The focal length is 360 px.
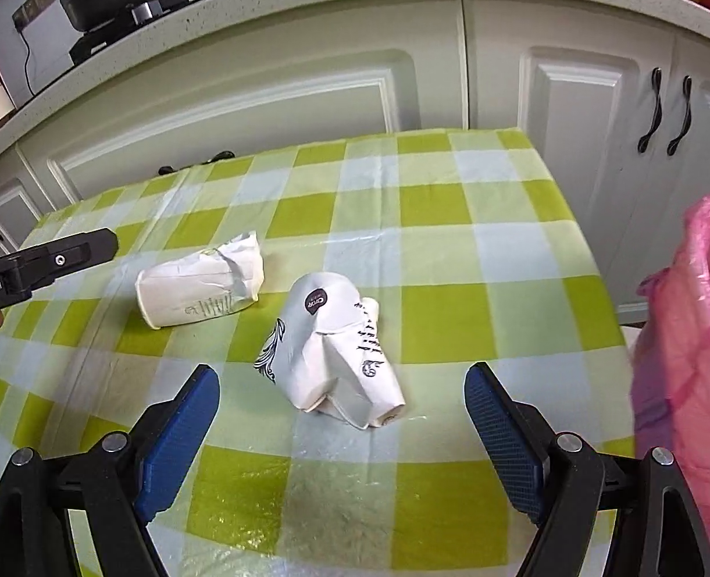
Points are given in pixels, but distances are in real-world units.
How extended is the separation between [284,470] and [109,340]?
0.20m

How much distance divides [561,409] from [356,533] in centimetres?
12.5

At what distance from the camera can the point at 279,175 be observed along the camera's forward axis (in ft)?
1.18

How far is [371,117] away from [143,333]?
33.3 centimetres

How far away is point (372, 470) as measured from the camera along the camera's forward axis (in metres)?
0.17

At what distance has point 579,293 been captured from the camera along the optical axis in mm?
208

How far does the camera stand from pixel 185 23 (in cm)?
27.0

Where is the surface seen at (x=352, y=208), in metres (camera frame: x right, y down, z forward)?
(-0.002, -0.068, 0.301)

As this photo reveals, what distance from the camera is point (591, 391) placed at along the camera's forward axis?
16.7cm

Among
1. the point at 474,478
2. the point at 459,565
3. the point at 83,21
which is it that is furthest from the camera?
the point at 83,21

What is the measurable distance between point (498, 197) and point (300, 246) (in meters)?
0.17

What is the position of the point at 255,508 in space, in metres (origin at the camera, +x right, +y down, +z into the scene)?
(-0.051, 0.117, 0.160)

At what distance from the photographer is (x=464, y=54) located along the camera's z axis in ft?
1.03

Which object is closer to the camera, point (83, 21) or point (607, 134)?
point (607, 134)

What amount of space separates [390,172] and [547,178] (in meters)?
0.15

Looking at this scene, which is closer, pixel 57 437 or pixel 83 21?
pixel 57 437

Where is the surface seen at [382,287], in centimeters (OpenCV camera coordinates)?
(1.8, -0.1, 24.1)

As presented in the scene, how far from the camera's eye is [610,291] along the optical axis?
1.923ft

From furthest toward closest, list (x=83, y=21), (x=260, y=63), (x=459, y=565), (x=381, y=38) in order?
(x=83, y=21)
(x=260, y=63)
(x=381, y=38)
(x=459, y=565)

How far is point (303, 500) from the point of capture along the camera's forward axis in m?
0.16

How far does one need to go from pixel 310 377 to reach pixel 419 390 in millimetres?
64

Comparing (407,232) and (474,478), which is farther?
(407,232)

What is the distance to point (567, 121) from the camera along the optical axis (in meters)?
0.36
